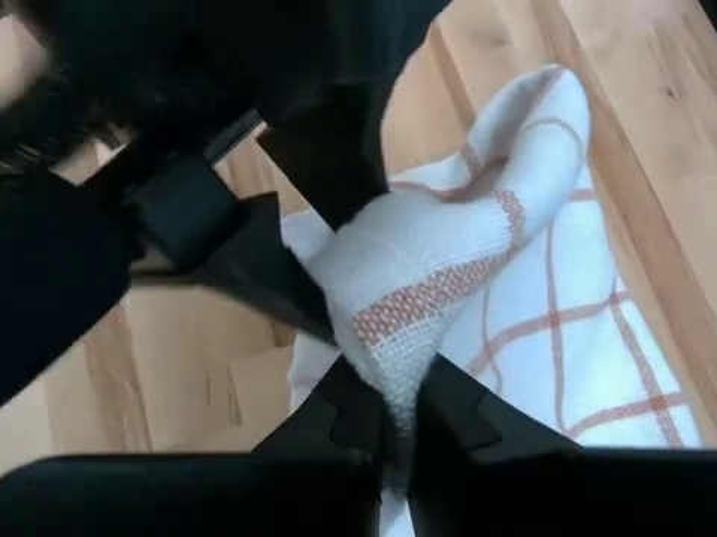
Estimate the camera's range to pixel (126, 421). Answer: 9.1 inches
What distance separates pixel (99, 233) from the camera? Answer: 3.8 inches
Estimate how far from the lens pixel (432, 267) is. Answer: 3.8 inches
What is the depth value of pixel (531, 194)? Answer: 4.8 inches
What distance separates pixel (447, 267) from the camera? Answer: 3.9 inches
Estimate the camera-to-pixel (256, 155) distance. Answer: 10.8 inches
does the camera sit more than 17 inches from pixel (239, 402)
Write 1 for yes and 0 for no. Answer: 0
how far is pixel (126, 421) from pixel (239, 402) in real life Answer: 2.2 inches
